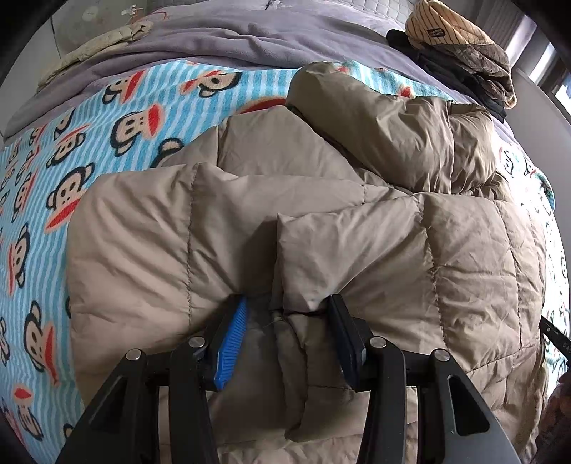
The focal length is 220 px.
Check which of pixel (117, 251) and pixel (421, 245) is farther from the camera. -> Pixel (421, 245)
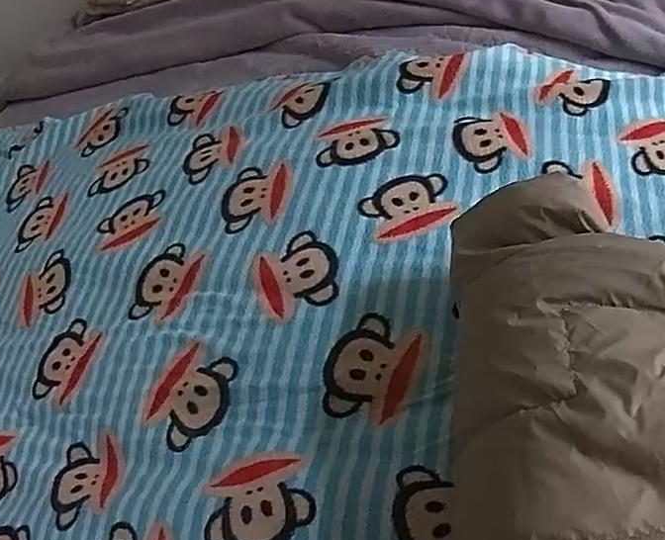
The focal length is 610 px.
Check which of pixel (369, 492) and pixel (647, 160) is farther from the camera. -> Pixel (647, 160)
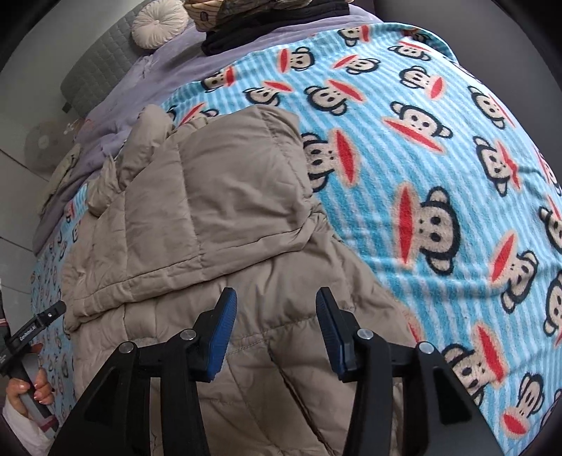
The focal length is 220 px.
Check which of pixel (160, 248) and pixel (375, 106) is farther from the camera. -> Pixel (375, 106)
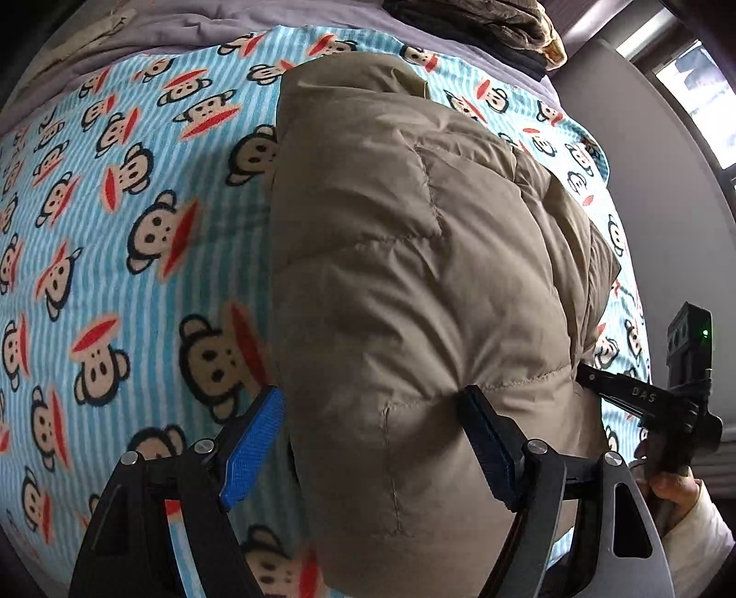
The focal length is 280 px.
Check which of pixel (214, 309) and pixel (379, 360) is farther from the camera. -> Pixel (214, 309)
